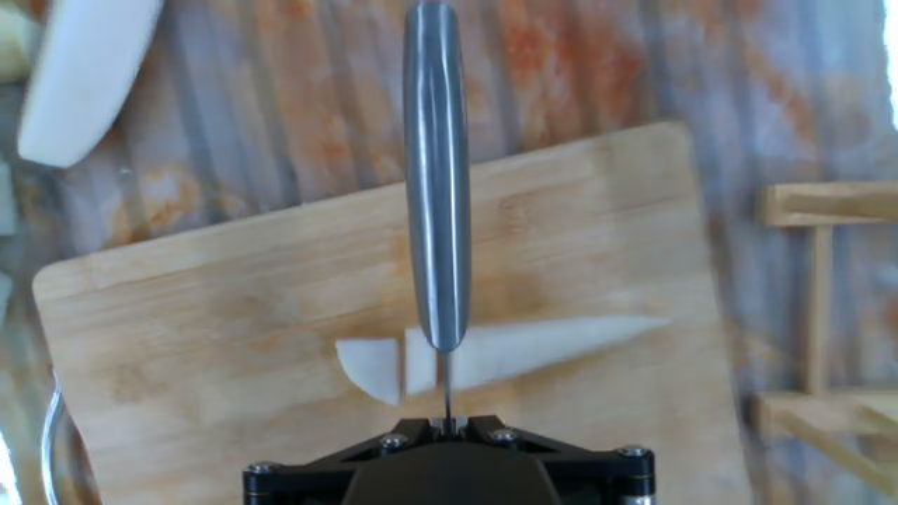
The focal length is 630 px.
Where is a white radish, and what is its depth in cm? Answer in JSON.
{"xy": [369, 357], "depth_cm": 32.1}
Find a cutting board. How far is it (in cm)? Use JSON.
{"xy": [198, 317], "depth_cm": 32.3}
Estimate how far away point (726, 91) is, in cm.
33.5
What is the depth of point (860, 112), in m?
0.338
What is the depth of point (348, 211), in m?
0.320
